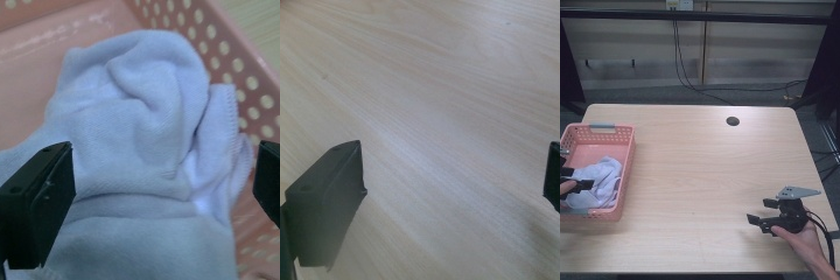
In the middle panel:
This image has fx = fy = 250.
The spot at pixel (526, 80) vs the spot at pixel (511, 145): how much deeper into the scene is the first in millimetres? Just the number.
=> 23
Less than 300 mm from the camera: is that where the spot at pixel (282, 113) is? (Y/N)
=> Y
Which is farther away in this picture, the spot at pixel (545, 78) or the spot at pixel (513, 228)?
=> spot at pixel (545, 78)
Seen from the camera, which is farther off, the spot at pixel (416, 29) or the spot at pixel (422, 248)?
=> spot at pixel (416, 29)
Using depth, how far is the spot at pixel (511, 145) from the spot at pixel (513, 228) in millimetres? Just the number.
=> 47
